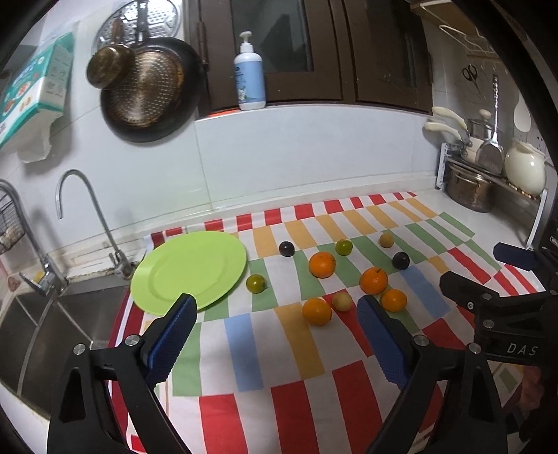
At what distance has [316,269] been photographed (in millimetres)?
309

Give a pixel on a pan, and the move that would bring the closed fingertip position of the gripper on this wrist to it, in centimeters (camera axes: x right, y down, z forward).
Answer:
(146, 94), offset (-23.6, -29.4, 14.2)

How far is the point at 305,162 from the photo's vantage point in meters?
0.469

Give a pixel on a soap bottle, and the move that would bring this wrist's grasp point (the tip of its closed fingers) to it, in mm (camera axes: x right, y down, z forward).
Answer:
(248, 86), offset (-56, -344, 227)

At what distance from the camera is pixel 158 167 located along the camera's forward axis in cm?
39.1

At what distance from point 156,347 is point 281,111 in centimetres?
45.5

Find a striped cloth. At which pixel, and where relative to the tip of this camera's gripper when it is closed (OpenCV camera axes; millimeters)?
(244, 349), offset (-38, 99, 99)

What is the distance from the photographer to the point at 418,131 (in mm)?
483

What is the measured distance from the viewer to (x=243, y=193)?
0.473m

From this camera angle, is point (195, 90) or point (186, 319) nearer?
point (186, 319)

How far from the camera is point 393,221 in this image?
1.432 feet

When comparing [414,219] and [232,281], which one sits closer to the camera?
[232,281]

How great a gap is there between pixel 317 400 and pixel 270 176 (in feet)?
1.405

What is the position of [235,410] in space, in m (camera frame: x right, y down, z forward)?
(-0.042, 0.178, 0.165)

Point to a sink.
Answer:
(45,325)

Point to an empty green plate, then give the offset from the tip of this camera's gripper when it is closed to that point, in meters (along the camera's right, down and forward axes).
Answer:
[190, 269], offset (-0.155, 0.023, 0.232)

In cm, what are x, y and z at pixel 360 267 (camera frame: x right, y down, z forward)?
(13.8, 4.9, 33.0)

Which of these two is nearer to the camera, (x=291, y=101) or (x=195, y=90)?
(x=195, y=90)

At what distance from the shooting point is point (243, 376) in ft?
0.654

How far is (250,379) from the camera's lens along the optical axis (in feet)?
0.642

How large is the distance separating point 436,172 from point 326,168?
0.458 metres

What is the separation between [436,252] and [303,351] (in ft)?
1.026
